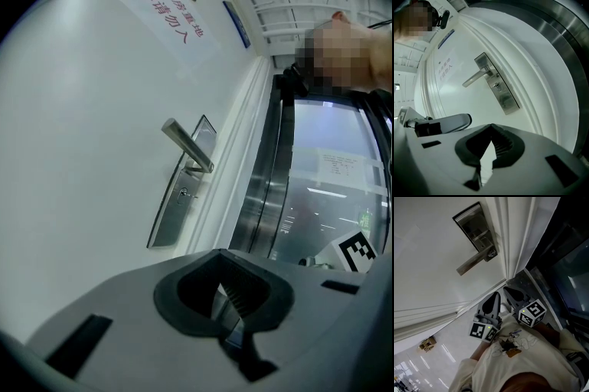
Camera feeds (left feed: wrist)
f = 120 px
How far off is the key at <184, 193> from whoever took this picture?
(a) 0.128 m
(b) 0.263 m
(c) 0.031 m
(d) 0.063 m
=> (b) 0.263 m
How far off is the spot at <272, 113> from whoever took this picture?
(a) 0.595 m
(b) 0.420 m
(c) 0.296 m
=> (a) 0.595 m
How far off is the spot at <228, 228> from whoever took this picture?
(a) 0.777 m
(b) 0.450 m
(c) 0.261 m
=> (b) 0.450 m
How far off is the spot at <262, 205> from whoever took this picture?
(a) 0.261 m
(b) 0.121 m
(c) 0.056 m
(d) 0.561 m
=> (d) 0.561 m
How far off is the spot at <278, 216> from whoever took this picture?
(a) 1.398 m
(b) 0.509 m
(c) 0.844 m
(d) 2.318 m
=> (b) 0.509 m
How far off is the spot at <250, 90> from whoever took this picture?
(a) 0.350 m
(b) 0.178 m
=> (a) 0.350 m
